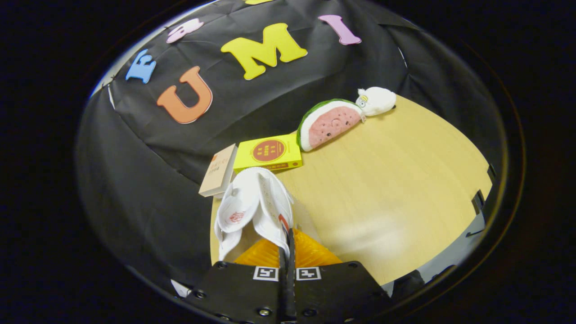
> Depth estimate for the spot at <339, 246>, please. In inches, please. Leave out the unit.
11
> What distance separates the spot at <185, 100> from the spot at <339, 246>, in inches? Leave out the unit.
36
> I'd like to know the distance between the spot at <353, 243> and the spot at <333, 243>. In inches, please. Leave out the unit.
2
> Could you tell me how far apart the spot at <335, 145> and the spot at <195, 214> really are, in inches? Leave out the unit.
38
